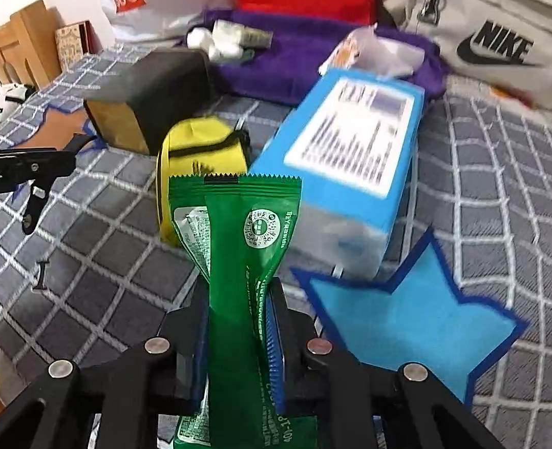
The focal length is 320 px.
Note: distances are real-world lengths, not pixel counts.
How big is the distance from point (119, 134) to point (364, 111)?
0.224m

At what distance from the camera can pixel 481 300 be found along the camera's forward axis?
0.558ft

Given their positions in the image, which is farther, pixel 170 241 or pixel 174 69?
pixel 174 69

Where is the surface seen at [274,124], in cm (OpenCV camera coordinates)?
(-0.1, -9.6, 29.4)

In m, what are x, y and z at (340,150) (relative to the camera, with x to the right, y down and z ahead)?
(0.040, -0.044, 0.185)

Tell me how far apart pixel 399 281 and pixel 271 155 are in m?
0.115

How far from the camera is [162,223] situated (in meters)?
0.223

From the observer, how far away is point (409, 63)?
0.309 m

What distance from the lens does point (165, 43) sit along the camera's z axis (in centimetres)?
46.0

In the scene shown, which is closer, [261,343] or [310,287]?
[261,343]

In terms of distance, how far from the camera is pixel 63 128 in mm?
325

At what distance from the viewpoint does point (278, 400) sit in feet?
0.221

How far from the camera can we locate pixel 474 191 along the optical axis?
0.230 metres

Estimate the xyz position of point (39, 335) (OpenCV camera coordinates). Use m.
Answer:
(-0.166, 0.084, 0.169)

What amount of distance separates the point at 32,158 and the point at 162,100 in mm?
144

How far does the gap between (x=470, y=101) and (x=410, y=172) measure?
7.16 inches

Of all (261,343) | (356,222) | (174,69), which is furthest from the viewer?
(174,69)

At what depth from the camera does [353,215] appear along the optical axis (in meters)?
0.160

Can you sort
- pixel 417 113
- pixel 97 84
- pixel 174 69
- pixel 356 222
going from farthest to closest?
pixel 97 84, pixel 174 69, pixel 417 113, pixel 356 222

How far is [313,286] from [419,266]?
7.5 cm

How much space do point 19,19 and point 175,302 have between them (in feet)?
3.378

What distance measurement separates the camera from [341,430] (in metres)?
0.051

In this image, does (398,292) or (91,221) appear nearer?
(398,292)
